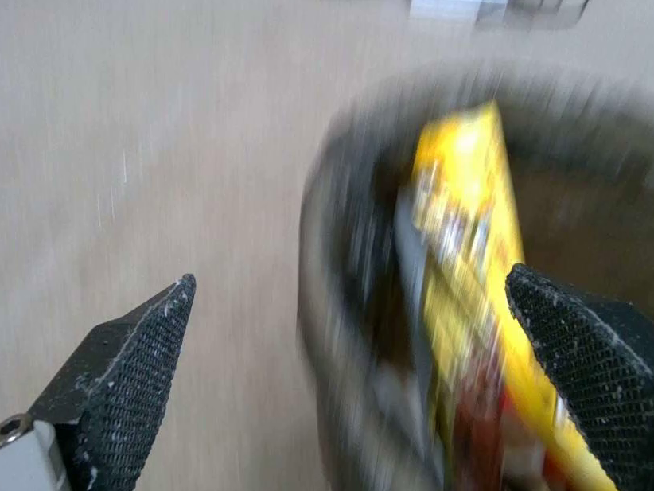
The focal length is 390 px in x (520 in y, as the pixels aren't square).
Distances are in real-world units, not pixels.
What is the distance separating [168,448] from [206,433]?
0.033 metres

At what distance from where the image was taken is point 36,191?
1.445 ft

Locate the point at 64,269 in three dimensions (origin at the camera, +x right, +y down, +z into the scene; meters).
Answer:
(-0.274, 0.019, 0.394)

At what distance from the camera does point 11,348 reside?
1.162ft

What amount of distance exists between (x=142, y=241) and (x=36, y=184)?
0.156m

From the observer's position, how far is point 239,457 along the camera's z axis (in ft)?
1.048

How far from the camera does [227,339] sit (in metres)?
0.366

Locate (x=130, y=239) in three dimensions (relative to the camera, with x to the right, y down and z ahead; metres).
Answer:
(-0.213, -0.005, 0.413)

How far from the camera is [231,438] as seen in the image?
32.6cm

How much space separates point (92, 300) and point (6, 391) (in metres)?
0.089

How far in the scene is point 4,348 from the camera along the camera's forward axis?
13.93 inches

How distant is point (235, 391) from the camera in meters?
0.344

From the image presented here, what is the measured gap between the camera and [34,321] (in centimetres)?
36.7

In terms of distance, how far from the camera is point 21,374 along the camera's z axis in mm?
344

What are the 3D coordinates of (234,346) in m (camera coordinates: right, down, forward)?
(-0.088, 0.072, 0.363)
